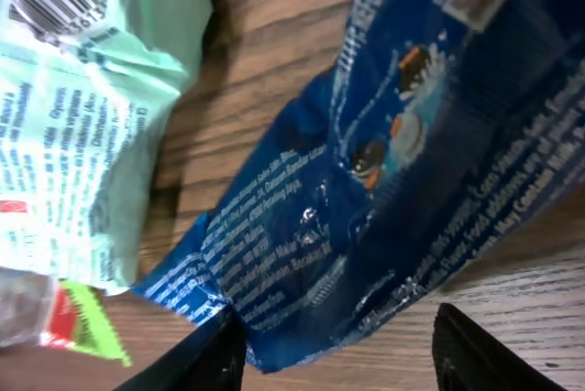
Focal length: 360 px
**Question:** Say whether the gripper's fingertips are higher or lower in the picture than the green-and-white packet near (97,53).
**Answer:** lower

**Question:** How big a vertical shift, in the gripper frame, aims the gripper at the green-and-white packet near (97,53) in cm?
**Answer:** 6.7 centimeters up

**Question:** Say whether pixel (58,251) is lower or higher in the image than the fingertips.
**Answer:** higher

